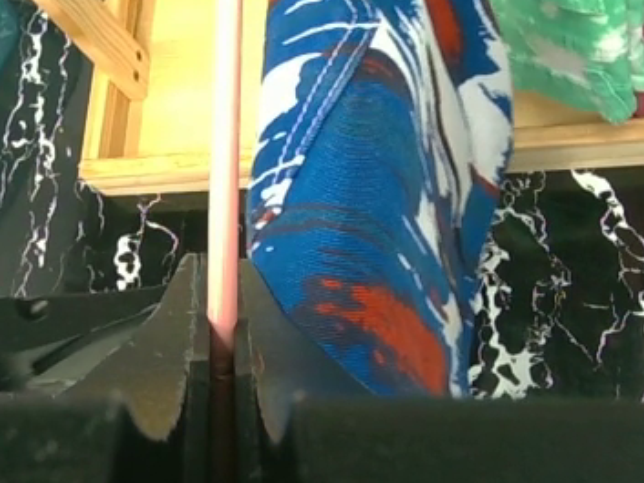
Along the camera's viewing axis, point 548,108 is 57.3cm out.
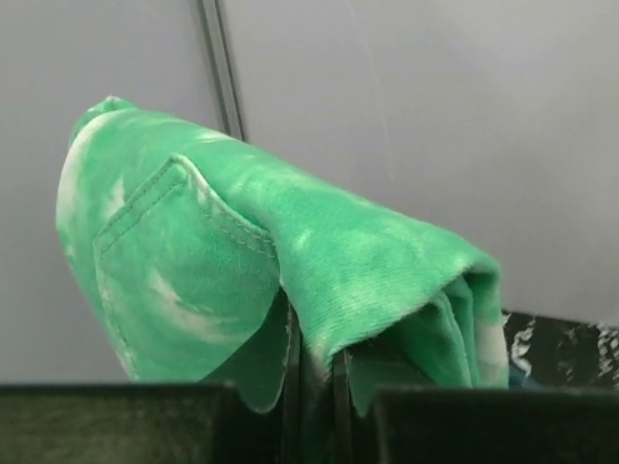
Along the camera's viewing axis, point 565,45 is 52.2cm out.
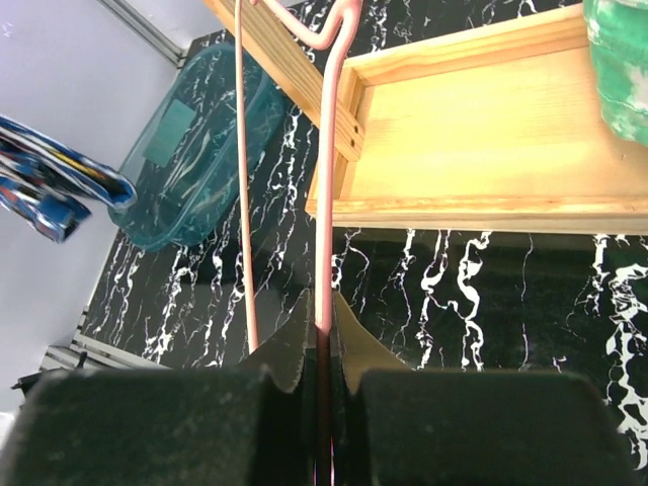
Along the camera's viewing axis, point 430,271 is 44.9cm out.
